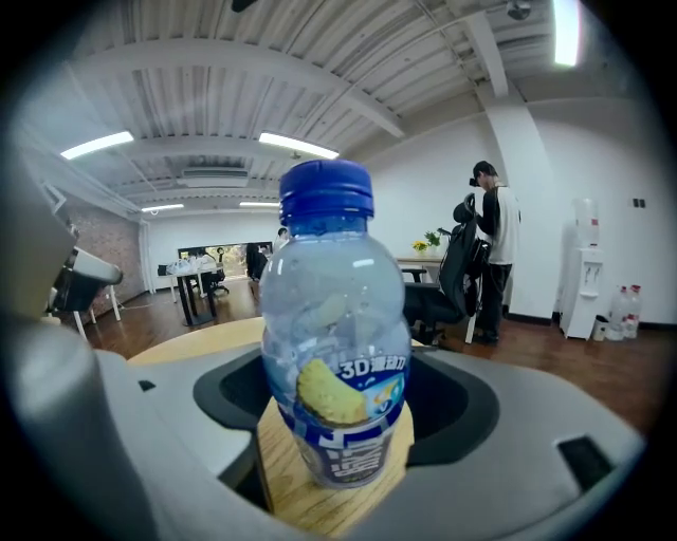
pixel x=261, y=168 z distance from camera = 3063 mm
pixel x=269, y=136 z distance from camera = 1472 mm
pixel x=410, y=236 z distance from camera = 2297 mm
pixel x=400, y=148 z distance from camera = 2071 mm
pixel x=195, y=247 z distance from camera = 3745 mm
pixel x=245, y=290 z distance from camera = 3514 mm
